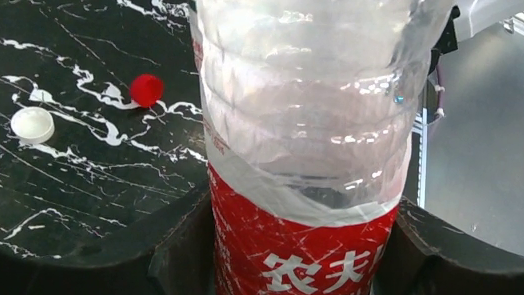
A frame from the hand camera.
Q: Which of these two is further from the camera: the red cap at <146, 88>, the white cap at <31, 123>?
A: the red cap
Q: The red cap at <146, 88> less wide than 2 cm?
A: no
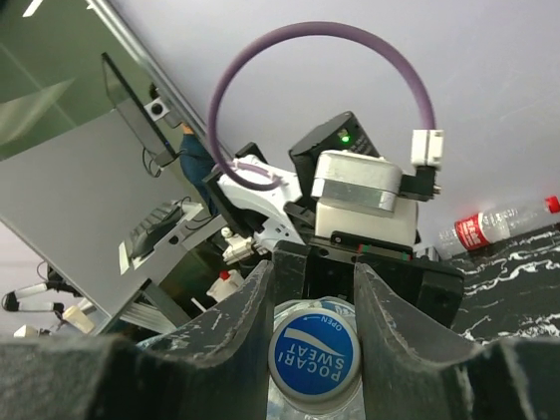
Q: The bottle at <490, 226> less wide than 14 cm?
A: yes
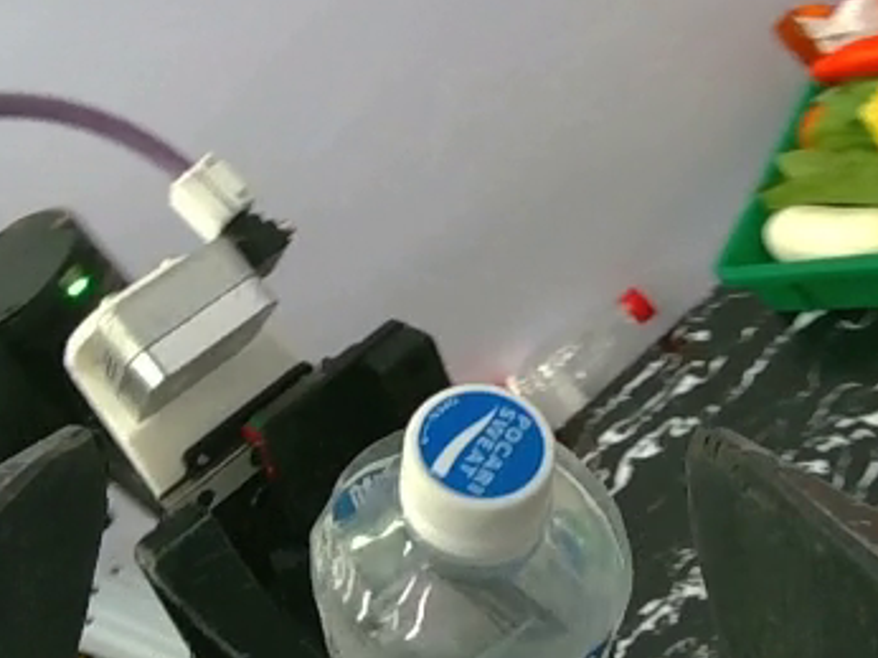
Q: The pale blue label at <480, 440> less wide than 1 cm?
A: no
